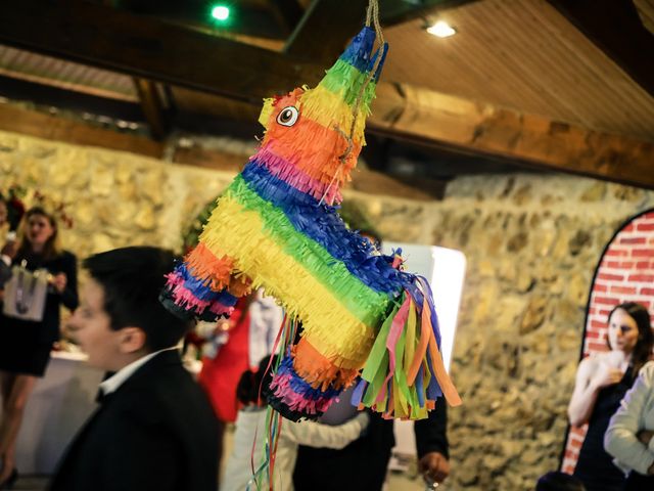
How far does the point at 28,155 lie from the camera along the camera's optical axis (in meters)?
5.77

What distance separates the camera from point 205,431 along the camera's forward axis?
4.47 ft

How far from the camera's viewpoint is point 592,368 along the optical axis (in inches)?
137

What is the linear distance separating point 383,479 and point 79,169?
161 inches

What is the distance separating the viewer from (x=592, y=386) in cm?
344

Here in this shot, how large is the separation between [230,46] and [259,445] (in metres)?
1.71

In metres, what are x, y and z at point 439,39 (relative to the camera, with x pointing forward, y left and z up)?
(4.35, -0.59, 1.08)

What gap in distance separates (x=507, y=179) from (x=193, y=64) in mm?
2595

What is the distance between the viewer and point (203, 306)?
4.17 feet

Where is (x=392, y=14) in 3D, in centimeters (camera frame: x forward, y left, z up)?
(387, -31, 107)

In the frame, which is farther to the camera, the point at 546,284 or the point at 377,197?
the point at 377,197

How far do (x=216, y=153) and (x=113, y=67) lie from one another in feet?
8.74

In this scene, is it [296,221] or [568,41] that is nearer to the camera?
[296,221]

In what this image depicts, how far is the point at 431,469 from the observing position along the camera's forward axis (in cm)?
256

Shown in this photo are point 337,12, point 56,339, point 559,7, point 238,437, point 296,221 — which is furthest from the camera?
point 56,339

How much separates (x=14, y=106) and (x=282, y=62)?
3.13m

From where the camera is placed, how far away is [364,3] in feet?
11.0

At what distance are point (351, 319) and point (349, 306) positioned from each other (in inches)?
0.8

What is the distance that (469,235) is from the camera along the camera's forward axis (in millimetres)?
5551

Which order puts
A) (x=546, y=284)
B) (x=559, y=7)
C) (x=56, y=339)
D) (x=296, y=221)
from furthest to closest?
1. (x=546, y=284)
2. (x=56, y=339)
3. (x=559, y=7)
4. (x=296, y=221)

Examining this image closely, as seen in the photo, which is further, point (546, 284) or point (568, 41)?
point (546, 284)

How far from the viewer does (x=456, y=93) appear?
4.92 meters

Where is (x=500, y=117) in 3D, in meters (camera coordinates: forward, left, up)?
(3.72, -0.77, 0.57)
